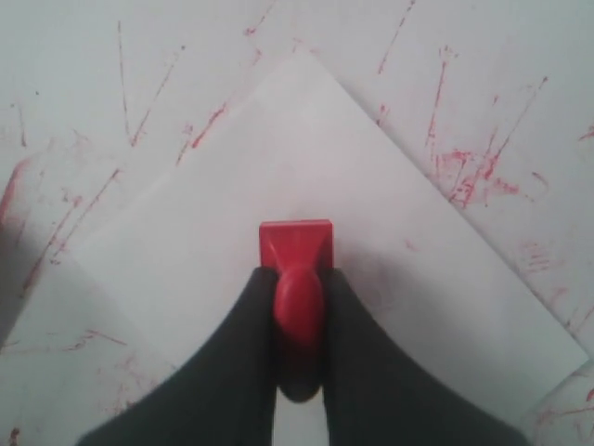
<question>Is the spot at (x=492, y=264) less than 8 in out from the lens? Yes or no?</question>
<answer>Yes.</answer>
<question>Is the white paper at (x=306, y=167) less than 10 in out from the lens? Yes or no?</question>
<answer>Yes.</answer>
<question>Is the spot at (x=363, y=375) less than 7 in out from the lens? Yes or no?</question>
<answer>Yes.</answer>
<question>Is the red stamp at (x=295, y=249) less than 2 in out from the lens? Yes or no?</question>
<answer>No.</answer>
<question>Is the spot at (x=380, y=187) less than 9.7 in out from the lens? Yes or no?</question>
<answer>Yes.</answer>
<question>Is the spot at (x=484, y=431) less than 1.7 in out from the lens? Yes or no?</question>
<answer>No.</answer>
